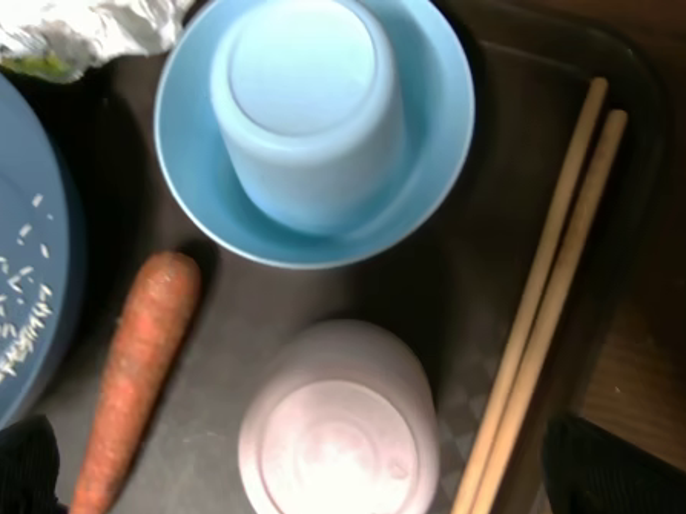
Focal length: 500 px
Query: Sideways, where's the light-blue bowl seen at x=433, y=63 compared to the fingertips?
Result: 5.4 cm right
Query: Give the fingertip-relative position of the cup seen at x=303, y=71, gripper frame.
Result: 0.4 cm right, 6.5 cm up, 8.6 cm forward
Query: What advance is still needed to bring the fingertips level with the light-blue bowl seen at x=433, y=63?
Result: 13.2 cm
Query: Gripper frame: the light-blue bowl seen at x=433, y=63's up/down offset from the tool axis?
Result: 6.6 cm up
